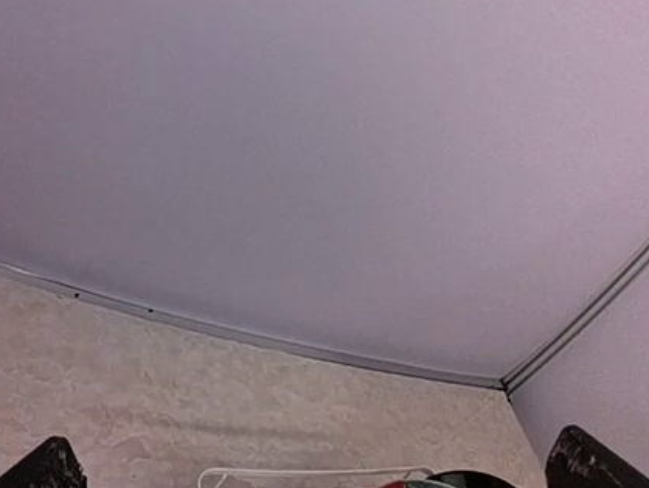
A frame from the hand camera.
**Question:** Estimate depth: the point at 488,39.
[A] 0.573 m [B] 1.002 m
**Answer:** [A]

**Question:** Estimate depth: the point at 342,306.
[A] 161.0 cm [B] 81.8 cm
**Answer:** [B]

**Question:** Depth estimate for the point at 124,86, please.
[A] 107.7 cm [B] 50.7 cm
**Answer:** [B]

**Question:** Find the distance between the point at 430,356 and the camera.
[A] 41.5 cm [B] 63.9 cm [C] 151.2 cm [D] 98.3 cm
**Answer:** [D]

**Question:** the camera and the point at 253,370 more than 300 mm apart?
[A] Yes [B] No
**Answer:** [A]

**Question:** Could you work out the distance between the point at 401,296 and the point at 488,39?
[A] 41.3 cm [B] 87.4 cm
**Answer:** [A]

